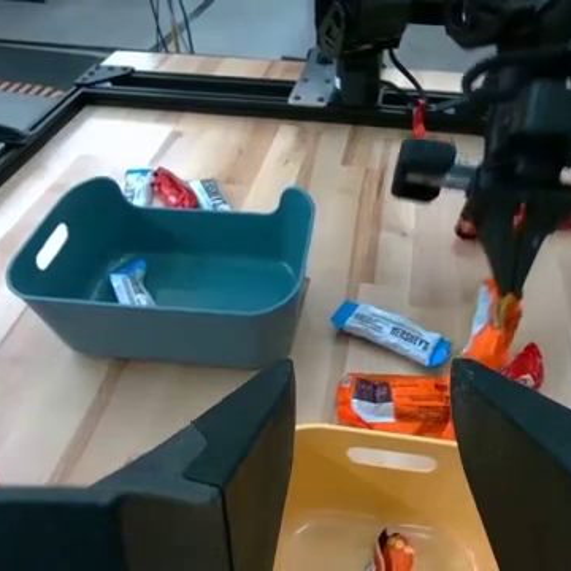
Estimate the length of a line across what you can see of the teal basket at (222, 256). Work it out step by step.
True span ≈ 21.6 cm
Opposite edges: (12, 263), (304, 280)
Span in the image = √((304 − 12)² + (280 − 263)²) = 292 px
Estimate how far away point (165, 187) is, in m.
0.519
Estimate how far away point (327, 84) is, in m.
0.674
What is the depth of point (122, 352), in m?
0.378
